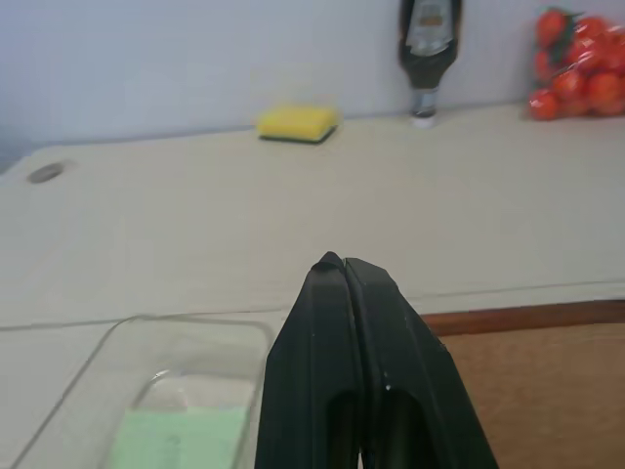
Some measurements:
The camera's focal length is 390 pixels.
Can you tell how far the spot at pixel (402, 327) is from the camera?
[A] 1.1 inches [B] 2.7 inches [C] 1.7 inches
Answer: [B]
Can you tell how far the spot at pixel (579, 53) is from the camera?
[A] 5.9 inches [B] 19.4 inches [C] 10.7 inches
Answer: [B]
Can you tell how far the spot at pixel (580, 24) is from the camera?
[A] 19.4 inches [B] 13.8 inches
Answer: [A]
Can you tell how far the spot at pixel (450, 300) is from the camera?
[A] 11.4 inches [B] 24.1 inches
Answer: [A]
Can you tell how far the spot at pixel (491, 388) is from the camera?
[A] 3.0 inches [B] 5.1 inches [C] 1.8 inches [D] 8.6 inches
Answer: [D]
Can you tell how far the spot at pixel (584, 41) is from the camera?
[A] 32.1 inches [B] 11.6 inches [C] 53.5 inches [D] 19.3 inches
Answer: [D]
